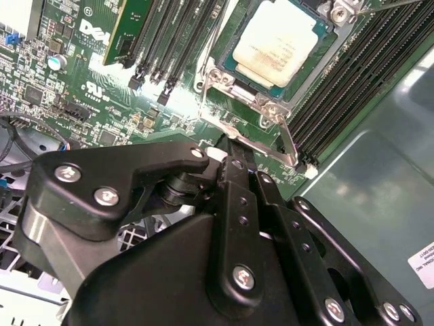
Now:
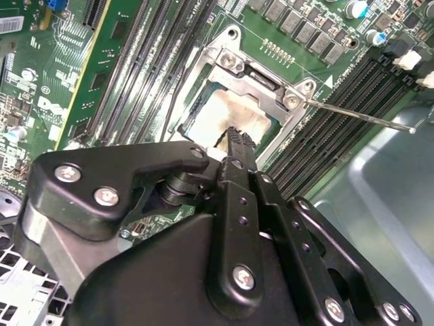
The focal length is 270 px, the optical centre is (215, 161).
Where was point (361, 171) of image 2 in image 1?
[408, 94]
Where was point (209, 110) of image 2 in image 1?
[255, 26]
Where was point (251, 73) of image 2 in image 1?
out of view
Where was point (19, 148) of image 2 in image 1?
[58, 80]
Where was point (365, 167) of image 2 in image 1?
[413, 89]
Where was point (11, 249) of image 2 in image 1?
hidden
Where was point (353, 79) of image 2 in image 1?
out of view
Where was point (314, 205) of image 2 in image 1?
[357, 137]
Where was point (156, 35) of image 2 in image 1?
out of view
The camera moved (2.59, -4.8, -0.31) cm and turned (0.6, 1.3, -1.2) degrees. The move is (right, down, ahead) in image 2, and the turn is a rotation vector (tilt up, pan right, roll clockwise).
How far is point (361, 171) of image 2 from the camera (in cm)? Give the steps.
Match in image 1: (408, 94)
Lens distortion: small
Without the rotation = (408, 94) rotated by (-0.6, -1.3, 1.2) degrees = (400, 102)
Disparity in y = 102 - 171 = -69 px
Pixels from centre = 102 - 161 = -59 px
Depth = (focal length * move down - pixels from centre * move ahead) / disparity = (270 * (-4.8) - (-59) * (-0.31)) / (-69) = (-1296 - 18.29) / (-69) = -1314.29 / (-69) = 19.0 cm
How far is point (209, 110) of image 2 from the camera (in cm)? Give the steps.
Match in image 1: (255, 26)
Lens distortion: small
Without the rotation = (255, 26) rotated by (-0.6, -1.3, 1.2) degrees = (251, 31)
Disparity in y = 31 - 110 = -79 px
Pixels from centre = 31 - 161 = -130 px
Depth = (focal length * move down - pixels from centre * move ahead) / disparity = (270 * (-4.8) - (-130) * (-0.31)) / (-79) = (-1296 - 40.3) / (-79) = -1336.3 / (-79) = 16.9 cm
